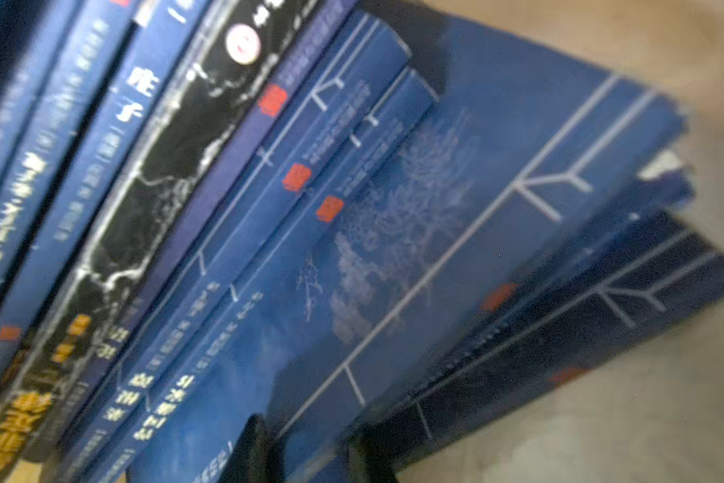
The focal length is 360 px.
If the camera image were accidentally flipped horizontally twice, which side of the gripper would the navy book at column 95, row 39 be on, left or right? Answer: left
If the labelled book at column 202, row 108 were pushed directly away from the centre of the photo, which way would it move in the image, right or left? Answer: left
